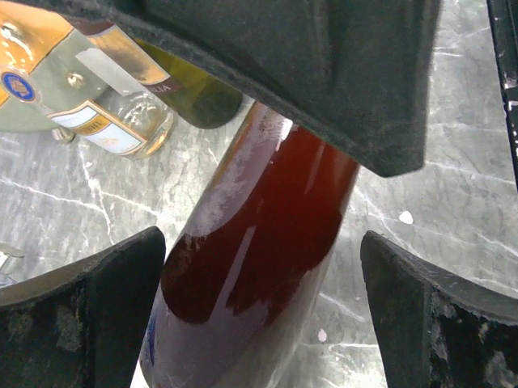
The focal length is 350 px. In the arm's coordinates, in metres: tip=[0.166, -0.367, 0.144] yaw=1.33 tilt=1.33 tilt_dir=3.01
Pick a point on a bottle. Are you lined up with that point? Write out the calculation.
Bottle: at (245, 266)
Going straight down, the gripper lands at: (262, 237)
Gap right in the image: about 0.008 m, ignoring height (the point only appears left of the landing spot because of the viewpoint)
Gap up in the image: about -0.020 m
Image right, in the arm's axes = (cos(yaw), sin(yaw)) = (cos(1.33), sin(1.33)) = (0.238, 0.971)
Image up, in the arm's axes = (-sin(yaw), cos(yaw)) = (-0.971, 0.238)
Move = gap right * image right + gap up * image up = 0.008 * (0.238, 0.971) + (-0.020) * (-0.971, 0.238) = (0.021, 0.003) m
Goal = tip + move = (0.166, -0.367) + (0.021, 0.003) = (0.187, -0.364) m
Length of the move = sqrt(0.021^2 + 0.003^2) = 0.021 m
Lined up (within 0.02 m)? 0.021 >= 0.02, so no
